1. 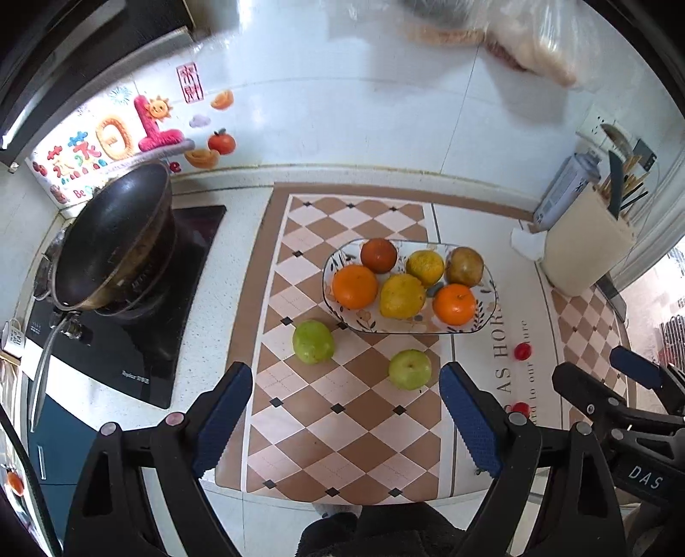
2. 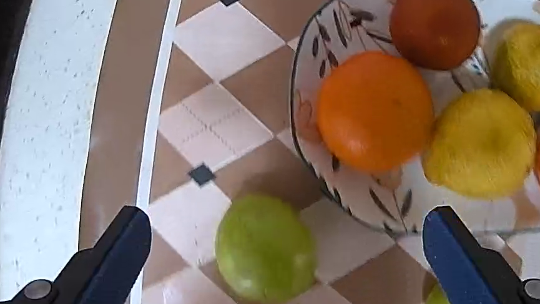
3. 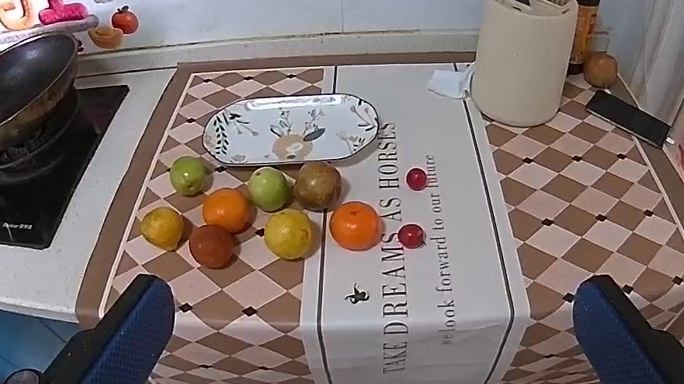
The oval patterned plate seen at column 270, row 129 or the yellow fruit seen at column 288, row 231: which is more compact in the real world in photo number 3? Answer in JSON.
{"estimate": "yellow fruit"}
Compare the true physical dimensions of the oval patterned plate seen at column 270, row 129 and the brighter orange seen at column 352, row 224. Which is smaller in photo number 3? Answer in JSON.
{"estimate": "brighter orange"}
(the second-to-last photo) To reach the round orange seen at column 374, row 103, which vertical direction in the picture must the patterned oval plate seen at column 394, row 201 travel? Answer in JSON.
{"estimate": "up"}
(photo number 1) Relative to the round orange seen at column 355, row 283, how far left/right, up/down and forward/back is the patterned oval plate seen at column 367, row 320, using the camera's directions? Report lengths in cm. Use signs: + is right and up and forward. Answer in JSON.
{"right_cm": 1.8, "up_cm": -5.2, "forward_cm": 2.6}
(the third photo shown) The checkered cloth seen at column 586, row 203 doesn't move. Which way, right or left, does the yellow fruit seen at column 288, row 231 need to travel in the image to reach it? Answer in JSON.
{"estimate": "right"}
